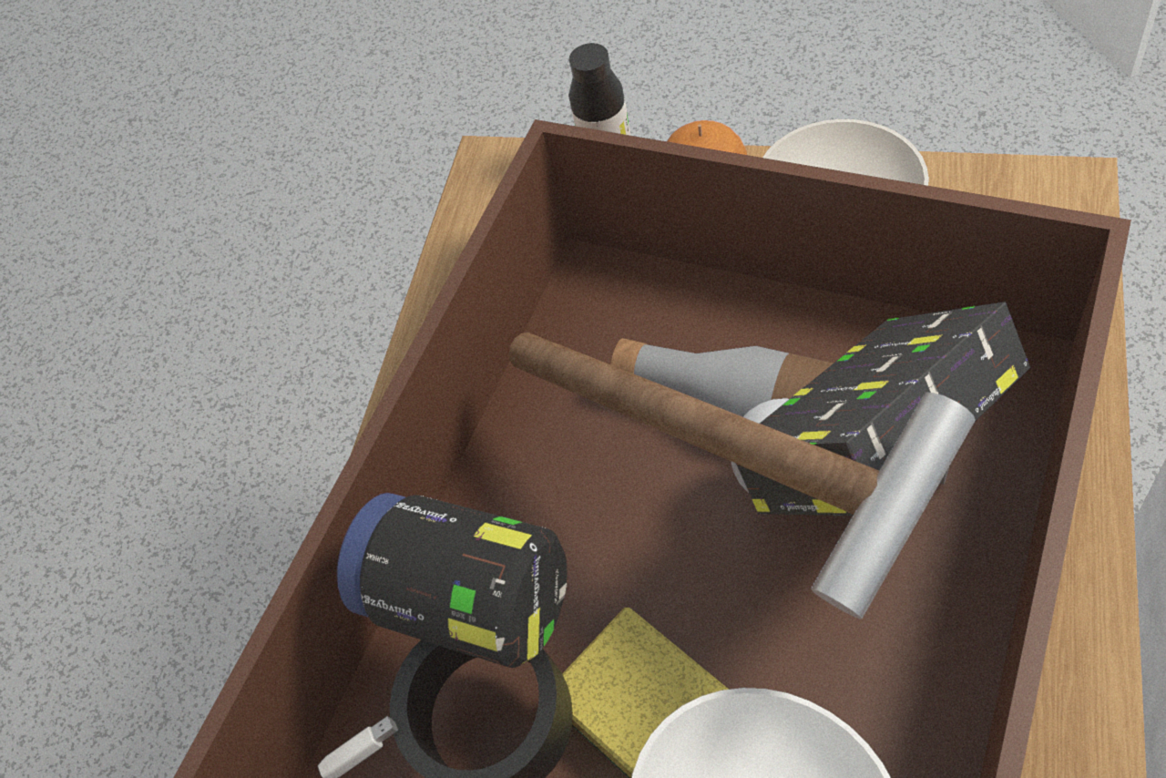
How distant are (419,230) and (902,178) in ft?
3.718

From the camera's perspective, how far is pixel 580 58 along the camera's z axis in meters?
0.875

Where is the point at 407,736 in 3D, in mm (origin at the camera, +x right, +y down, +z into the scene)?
(-97, 193, 648)

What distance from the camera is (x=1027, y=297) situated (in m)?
0.784

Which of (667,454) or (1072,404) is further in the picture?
(667,454)

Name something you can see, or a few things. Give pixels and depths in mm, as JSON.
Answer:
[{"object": "jar", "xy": [454, 577], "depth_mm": 605}]

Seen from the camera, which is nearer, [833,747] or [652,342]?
[833,747]

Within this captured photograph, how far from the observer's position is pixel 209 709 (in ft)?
4.911

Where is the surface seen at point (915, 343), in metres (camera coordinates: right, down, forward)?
(0.190, -0.026, 0.668)

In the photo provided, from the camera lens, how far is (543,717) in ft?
2.098

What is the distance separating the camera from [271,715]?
0.668 m

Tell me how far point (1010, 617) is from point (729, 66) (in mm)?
1460

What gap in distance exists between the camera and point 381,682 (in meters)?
0.746

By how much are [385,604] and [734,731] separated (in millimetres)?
195

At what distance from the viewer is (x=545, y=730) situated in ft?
2.087

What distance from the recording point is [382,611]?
62.9 centimetres

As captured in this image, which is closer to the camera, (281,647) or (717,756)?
(717,756)

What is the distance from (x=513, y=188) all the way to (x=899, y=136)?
306 millimetres
